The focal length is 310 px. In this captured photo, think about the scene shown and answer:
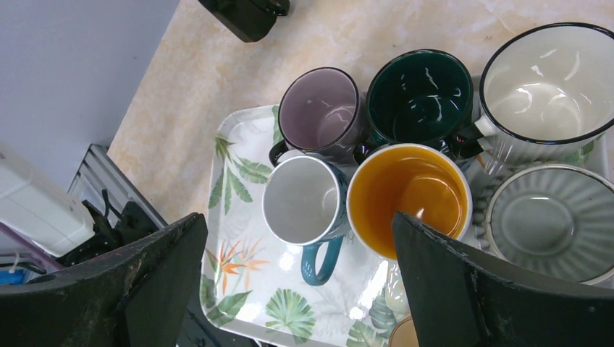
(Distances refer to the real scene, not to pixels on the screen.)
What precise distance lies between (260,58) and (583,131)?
40.4 centimetres

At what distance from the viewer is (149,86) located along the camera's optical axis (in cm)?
61.0

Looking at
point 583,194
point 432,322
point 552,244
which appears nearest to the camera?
point 432,322

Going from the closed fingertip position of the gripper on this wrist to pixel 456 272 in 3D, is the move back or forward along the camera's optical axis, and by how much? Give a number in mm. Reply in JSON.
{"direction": "back", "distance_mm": 62}

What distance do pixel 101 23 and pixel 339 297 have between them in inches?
25.15

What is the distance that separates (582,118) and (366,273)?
0.248 m

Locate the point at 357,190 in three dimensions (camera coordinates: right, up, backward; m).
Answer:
(0.039, -0.012, -0.246)

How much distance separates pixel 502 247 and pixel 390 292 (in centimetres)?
11.9

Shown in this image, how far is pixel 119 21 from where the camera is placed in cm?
59.9

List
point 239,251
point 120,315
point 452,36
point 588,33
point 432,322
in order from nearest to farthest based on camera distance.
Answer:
point 120,315 < point 432,322 < point 588,33 < point 452,36 < point 239,251

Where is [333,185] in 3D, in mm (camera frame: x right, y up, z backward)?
(27, -10, -322)

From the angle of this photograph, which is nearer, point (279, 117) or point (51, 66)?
point (279, 117)

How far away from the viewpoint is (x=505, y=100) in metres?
0.306

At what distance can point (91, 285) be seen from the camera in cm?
6.9

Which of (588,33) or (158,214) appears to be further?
(158,214)

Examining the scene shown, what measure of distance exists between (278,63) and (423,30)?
205 millimetres

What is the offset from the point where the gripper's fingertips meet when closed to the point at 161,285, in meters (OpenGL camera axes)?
(-0.044, -0.015, 0.047)

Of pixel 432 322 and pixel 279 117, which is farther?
pixel 279 117

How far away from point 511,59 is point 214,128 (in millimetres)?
408

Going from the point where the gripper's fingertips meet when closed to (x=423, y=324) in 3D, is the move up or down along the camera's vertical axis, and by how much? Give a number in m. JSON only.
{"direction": "down", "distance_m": 0.033}

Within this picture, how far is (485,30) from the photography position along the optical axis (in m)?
0.334

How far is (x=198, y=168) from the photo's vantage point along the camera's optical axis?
0.512 meters

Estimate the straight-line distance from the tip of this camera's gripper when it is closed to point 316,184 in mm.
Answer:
167

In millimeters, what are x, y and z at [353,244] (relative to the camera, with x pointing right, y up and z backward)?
(53, -80, -361)

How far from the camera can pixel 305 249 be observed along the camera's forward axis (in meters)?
0.290

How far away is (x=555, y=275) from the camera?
257mm

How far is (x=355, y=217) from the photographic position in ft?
0.789
